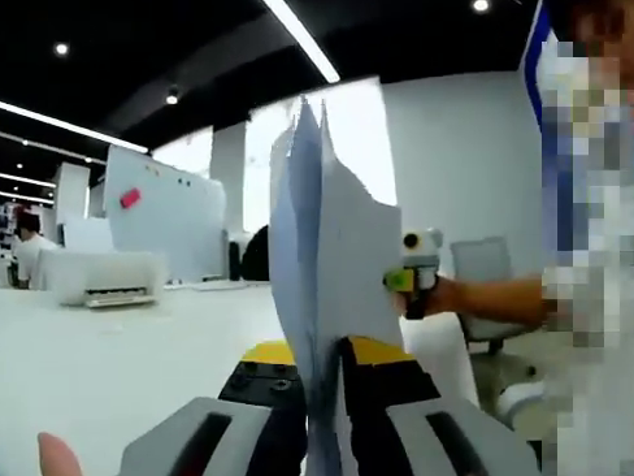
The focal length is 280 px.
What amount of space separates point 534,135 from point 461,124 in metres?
0.806

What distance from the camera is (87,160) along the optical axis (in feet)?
12.497

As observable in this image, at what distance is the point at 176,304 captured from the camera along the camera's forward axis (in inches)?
28.96

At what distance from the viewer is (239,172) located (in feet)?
10.991

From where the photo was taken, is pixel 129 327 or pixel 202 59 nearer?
pixel 129 327

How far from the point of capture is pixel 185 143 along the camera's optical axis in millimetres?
3889

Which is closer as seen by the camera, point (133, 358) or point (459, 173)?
point (133, 358)

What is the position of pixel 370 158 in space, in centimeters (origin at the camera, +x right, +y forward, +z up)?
(55.0, 265.7, 80.5)

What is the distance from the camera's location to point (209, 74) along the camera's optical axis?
256.4 cm

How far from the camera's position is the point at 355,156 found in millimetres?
2732

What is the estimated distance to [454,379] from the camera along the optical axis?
0.836ft

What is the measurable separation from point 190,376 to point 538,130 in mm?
3088

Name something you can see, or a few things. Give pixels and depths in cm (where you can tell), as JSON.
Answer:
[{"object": "white printer", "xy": [103, 277], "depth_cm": 61.4}, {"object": "office chair", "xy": [480, 267], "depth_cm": 150.0}, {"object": "whiteboard", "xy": [161, 221], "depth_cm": 120.6}, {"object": "white table", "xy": [77, 351]}]

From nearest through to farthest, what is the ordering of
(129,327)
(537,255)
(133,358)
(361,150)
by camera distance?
1. (133,358)
2. (129,327)
3. (537,255)
4. (361,150)

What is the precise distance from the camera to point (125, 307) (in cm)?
61.7

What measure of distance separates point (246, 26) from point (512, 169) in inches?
112.98

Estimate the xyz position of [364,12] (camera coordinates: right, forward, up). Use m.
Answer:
(0.432, 1.815, 2.011)

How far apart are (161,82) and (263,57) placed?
1312mm
